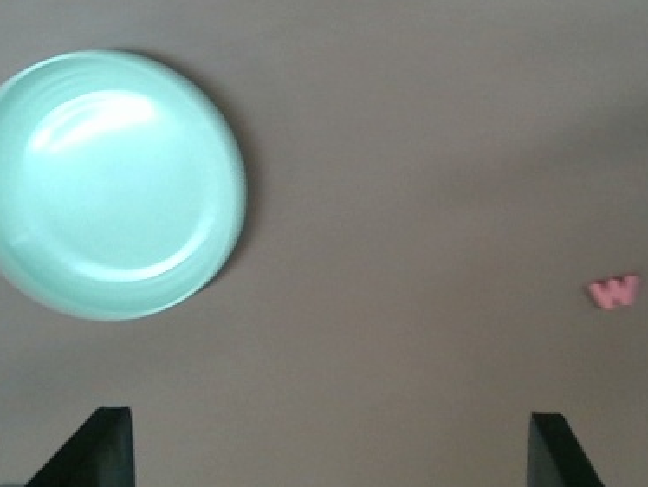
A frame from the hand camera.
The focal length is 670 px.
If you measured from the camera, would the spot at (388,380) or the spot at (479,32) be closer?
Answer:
the spot at (479,32)
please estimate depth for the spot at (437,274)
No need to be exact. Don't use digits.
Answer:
fifty-three centimetres
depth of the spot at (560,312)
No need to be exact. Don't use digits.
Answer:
fifty-three centimetres
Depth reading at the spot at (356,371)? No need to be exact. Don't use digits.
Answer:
fifty-six centimetres
